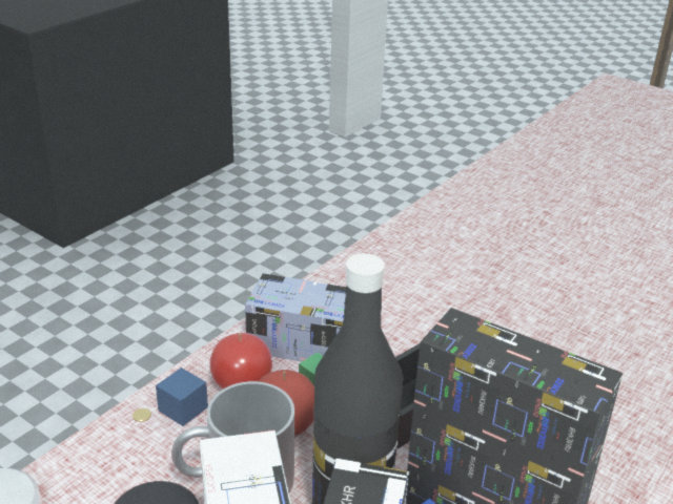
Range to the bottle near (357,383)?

0.732 metres

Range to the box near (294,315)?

1.027 metres

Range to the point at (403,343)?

1.098 metres

